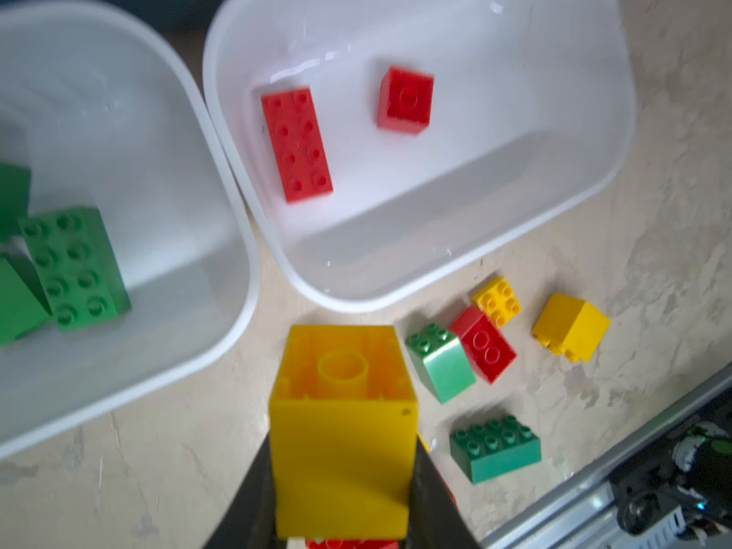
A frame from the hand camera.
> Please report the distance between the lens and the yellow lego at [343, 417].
0.066 m
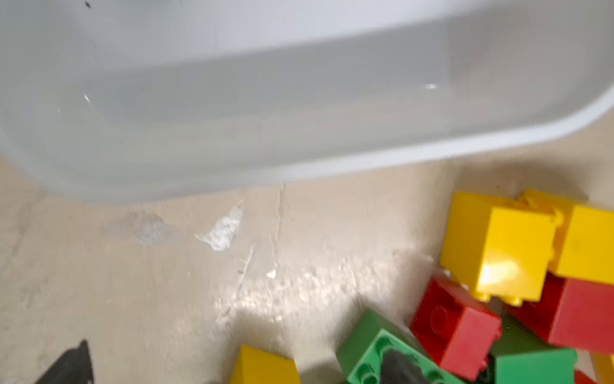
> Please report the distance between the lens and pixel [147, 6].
0.176 m
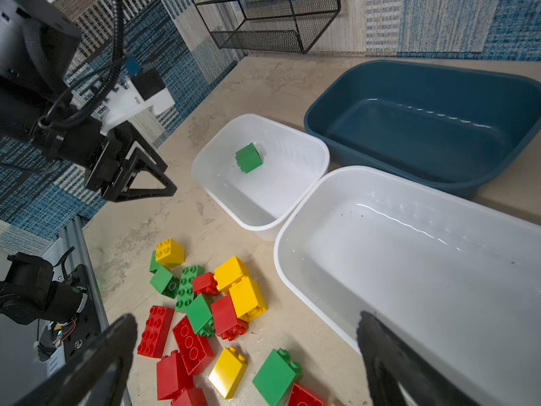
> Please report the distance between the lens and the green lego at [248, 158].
0.433 m
